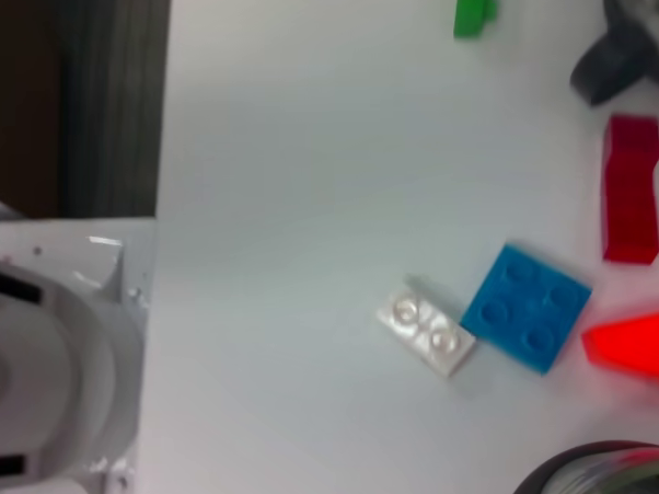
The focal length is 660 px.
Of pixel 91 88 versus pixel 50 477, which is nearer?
pixel 50 477

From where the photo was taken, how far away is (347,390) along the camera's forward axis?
22.0 centimetres

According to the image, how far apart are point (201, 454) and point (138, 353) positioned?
22.65 inches

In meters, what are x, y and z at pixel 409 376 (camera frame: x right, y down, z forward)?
(0.026, 0.042, 0.217)

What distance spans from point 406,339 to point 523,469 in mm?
53

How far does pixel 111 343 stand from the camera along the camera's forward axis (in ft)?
2.36

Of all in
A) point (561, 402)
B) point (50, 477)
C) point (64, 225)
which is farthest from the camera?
point (64, 225)

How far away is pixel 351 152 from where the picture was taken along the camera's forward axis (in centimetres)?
24.0

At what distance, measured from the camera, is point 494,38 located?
0.24 m

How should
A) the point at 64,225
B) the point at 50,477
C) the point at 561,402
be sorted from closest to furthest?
the point at 561,402
the point at 50,477
the point at 64,225

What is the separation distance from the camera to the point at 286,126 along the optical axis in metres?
0.25

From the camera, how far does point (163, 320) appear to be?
0.772 feet

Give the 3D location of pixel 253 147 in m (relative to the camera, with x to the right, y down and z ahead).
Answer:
(-0.028, -0.037, 0.246)

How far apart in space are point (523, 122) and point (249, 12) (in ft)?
0.37

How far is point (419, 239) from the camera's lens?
22.8 centimetres

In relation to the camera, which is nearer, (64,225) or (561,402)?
(561,402)

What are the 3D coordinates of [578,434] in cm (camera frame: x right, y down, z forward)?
(7.7, 5.8, 20.6)

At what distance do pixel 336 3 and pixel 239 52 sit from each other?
0.04 meters

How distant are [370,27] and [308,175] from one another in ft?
0.20

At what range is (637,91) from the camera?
9.00 inches

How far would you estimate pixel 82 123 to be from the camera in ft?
3.86
